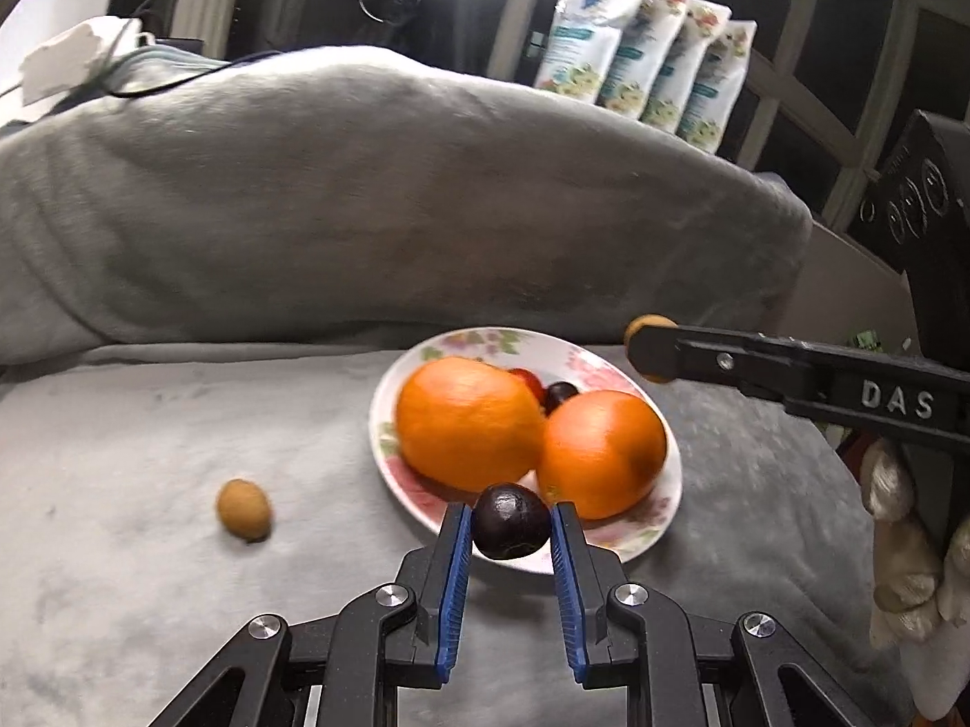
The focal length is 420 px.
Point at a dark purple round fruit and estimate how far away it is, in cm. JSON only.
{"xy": [510, 526], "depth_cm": 11.3}
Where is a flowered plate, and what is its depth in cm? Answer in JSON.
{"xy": [588, 360], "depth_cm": 29.4}
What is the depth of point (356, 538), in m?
0.189
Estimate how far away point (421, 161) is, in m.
0.212
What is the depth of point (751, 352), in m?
0.115
